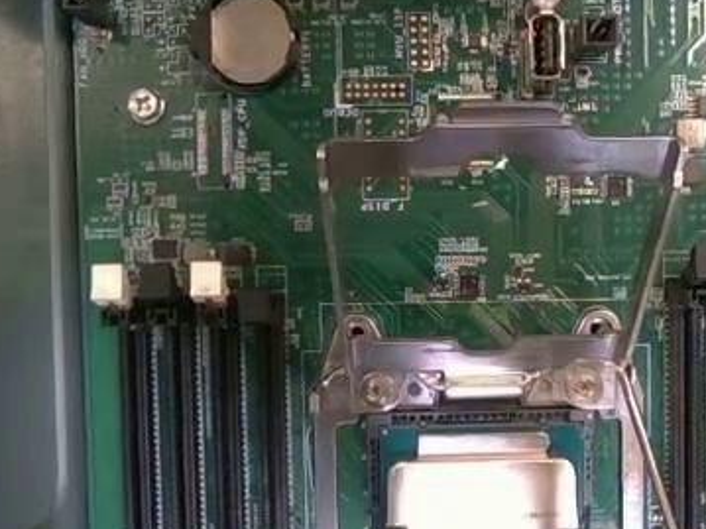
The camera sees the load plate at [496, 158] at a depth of 6.9 inches.
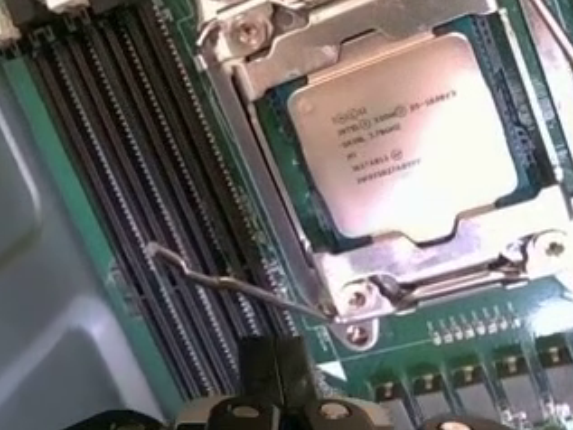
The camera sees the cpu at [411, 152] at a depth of 6.3 inches.
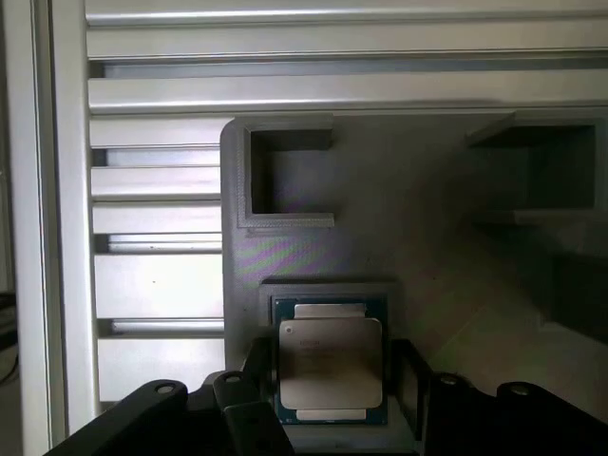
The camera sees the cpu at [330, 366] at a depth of 5.9 inches.
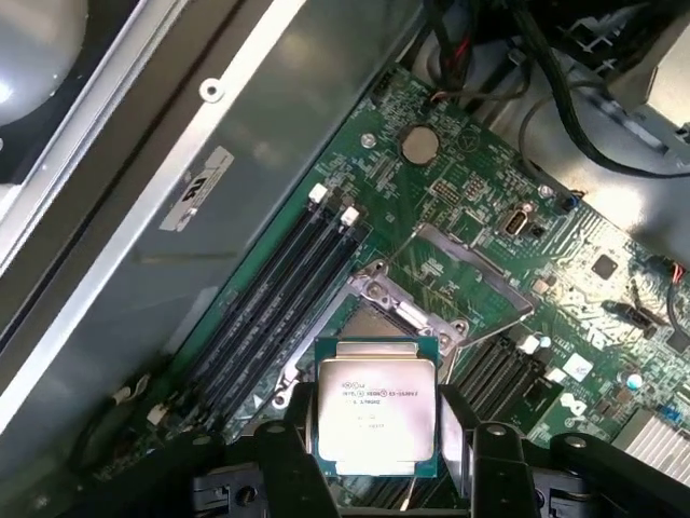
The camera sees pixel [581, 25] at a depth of 8.1 inches.
